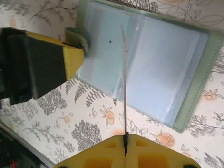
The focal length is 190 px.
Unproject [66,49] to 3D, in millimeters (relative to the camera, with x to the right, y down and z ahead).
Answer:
(-44, -34, 184)

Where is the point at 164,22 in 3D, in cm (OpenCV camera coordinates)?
(4.9, -5.8, 16.9)

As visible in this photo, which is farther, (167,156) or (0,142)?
(0,142)

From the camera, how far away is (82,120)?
268mm

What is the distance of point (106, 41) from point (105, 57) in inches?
0.72

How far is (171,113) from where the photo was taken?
185 mm

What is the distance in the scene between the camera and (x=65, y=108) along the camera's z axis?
281mm

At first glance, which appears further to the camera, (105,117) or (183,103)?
(105,117)

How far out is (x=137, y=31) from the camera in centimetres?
18.2

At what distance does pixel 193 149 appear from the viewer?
190 mm

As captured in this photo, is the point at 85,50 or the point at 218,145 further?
the point at 85,50

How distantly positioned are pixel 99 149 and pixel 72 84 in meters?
0.191

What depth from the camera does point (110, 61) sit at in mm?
207

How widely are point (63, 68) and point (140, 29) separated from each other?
0.282 ft

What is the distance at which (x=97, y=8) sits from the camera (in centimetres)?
20.5

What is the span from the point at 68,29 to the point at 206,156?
207 mm

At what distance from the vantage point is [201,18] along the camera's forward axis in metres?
0.154

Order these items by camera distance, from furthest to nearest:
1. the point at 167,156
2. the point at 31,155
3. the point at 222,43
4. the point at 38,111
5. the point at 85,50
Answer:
1. the point at 31,155
2. the point at 38,111
3. the point at 85,50
4. the point at 222,43
5. the point at 167,156

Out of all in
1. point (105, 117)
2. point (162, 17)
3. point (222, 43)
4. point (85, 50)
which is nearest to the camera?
point (222, 43)

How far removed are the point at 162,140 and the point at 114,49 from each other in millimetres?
114

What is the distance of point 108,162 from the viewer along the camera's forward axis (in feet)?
0.241

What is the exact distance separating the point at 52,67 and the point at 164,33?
11.2 cm

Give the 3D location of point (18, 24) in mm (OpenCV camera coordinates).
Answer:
(-146, -93, 291)
